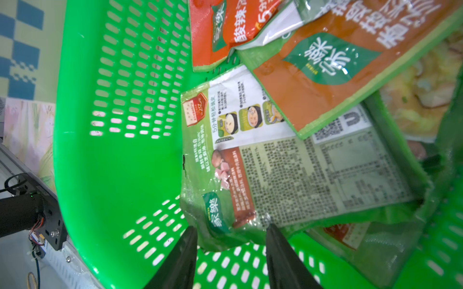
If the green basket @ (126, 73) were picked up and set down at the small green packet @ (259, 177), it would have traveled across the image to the right.
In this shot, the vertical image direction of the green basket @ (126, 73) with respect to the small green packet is up.
